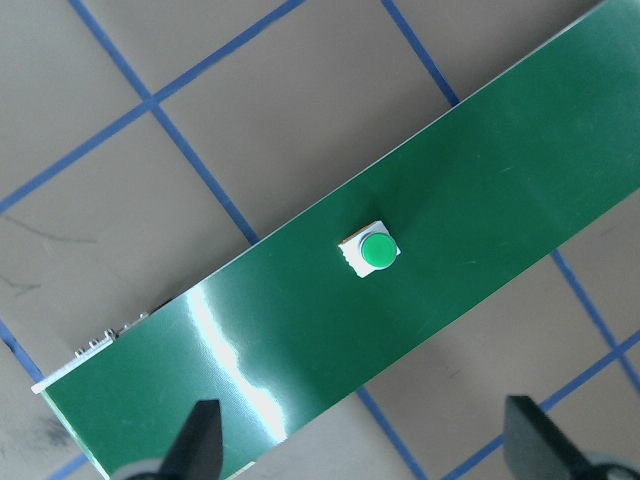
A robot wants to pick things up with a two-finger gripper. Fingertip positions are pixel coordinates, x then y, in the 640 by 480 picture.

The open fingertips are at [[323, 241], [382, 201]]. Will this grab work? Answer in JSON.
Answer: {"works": false, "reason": "slips"}

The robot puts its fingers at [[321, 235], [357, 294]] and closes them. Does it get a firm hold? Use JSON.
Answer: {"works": false, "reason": "misses"}

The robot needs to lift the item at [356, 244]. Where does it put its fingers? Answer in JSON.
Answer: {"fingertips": [[342, 268], [400, 226]]}

